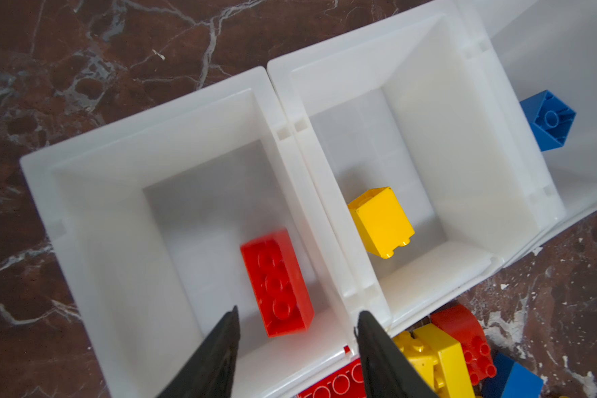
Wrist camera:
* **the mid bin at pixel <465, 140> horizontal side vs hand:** Right.
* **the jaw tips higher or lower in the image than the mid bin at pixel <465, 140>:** Lower.
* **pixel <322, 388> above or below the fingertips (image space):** Below.
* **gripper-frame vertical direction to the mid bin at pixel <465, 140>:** Up.
